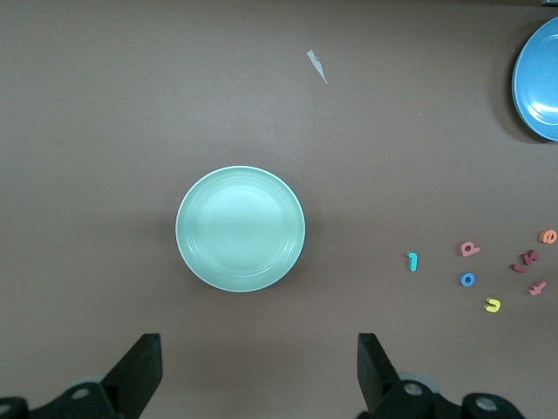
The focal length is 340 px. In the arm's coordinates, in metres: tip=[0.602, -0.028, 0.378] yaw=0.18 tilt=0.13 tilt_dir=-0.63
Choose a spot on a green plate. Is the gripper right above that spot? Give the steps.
Green plate: pixel (241, 217)
Going straight down, the gripper lands at: (254, 210)
Offset right in the image ≈ -0.020 m
Offset up in the image ≈ -0.012 m
Image right, in the arm's axes = (cos(yaw), sin(yaw)) = (cos(0.18), sin(0.18)) = (0.984, 0.179)
Image up, in the arm's axes = (-sin(yaw), cos(yaw)) = (-0.179, 0.984)
Move = offset right * image right + offset up * image up = -0.020 * (0.984, 0.179) + (-0.012) * (-0.179, 0.984) = (-0.018, -0.015) m
New position = tip + move = (0.602, -0.028) + (-0.018, -0.015) = (0.584, -0.043) m
Distance to move = sqrt((-0.018)^2 + (-0.015)^2) = 0.023 m
Lined up (within 0.02 m)? 0.023 >= 0.02, so no
